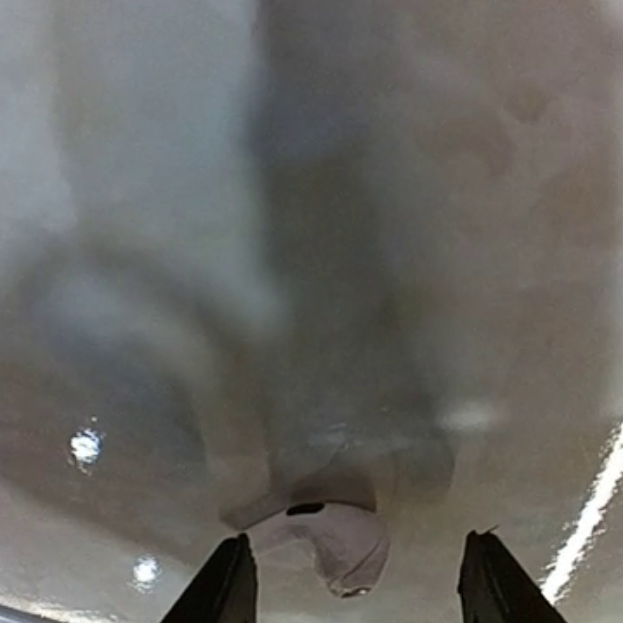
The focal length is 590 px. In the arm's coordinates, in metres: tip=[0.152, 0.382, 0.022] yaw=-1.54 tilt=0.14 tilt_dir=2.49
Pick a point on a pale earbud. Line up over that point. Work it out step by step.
Pale earbud: pixel (328, 540)
Where the gripper would land: (358, 564)
Offset right in the picture ≈ -0.006 m
Offset up in the picture ≈ 0.002 m
Picture right, in the arm's axes = (cos(yaw), sin(yaw)) = (cos(-1.54), sin(-1.54)) = (0.031, -1.000)
Picture up, in the arm's axes = (-sin(yaw), cos(yaw)) = (1.000, 0.031)
Move = offset right × picture right + offset up × picture up = -0.006 × (0.031, -1.000) + 0.002 × (1.000, 0.031) = (0.002, 0.006) m
Target = tip + move = (0.152, 0.382) + (0.002, 0.006) = (0.154, 0.388) m
Length of the move = √(0.002² + 0.006²) = 0.006 m
Lined up already (within 0.02 m)? 0.006 < 0.02, so yes
